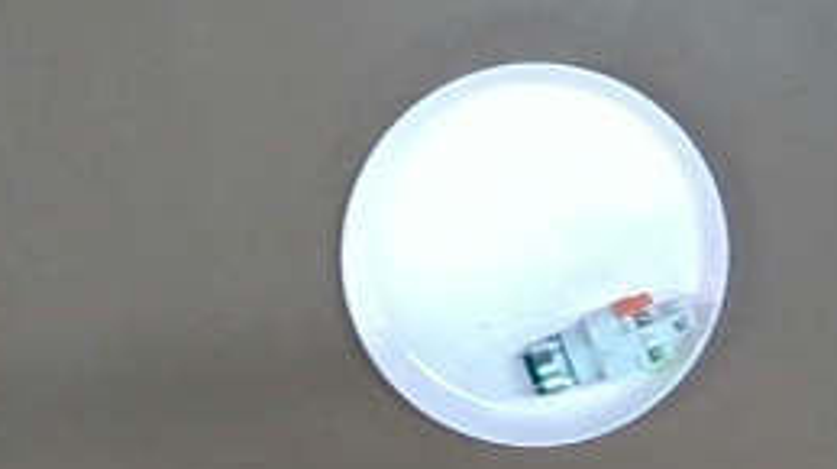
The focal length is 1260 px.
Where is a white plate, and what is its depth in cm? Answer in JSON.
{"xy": [534, 195], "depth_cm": 61.0}
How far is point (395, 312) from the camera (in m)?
0.62
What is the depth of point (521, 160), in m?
0.61
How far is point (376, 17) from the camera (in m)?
0.60
